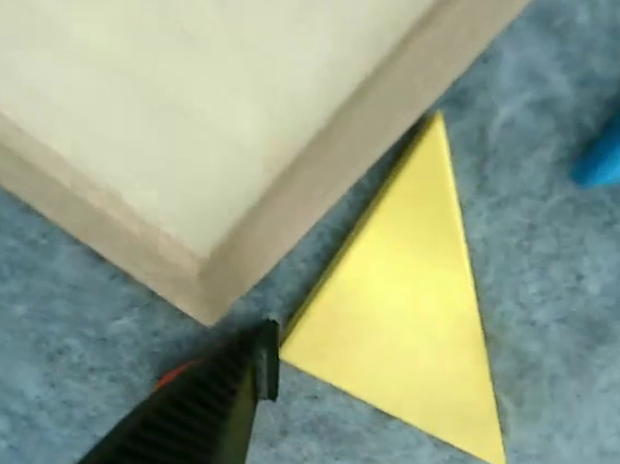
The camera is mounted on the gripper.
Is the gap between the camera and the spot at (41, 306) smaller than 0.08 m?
no
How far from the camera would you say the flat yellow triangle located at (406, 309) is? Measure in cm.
Depth: 11.4 cm.
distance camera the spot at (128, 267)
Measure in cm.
Roughly 11.3 cm.
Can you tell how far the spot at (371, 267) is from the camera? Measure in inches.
Close to 4.3 in.
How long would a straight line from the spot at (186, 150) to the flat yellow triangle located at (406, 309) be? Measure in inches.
Roughly 2.4 in in a straight line.
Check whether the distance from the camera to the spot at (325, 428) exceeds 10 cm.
yes
